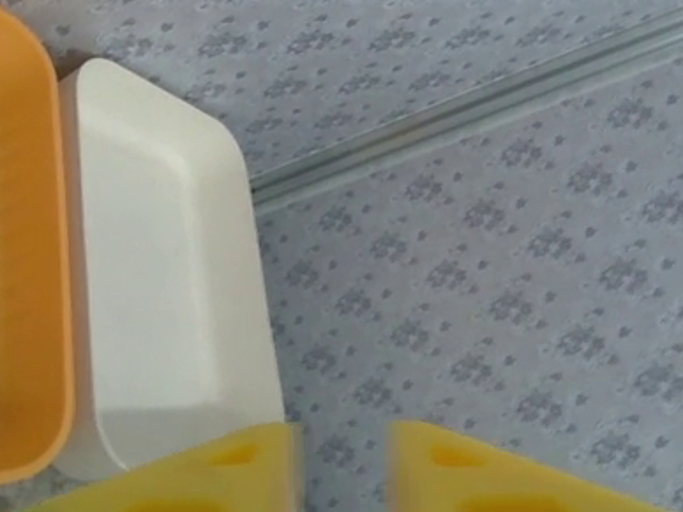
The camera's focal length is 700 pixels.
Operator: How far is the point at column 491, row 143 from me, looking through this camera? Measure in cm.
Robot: ~85.6 cm
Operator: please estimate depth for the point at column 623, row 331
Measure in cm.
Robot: ~76.4 cm
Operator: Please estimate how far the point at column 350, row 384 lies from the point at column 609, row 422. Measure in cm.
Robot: ~30.8 cm
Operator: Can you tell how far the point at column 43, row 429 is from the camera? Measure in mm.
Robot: ~473 mm
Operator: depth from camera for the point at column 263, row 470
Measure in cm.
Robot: ~7.7 cm
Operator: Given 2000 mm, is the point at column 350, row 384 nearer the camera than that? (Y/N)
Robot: Y
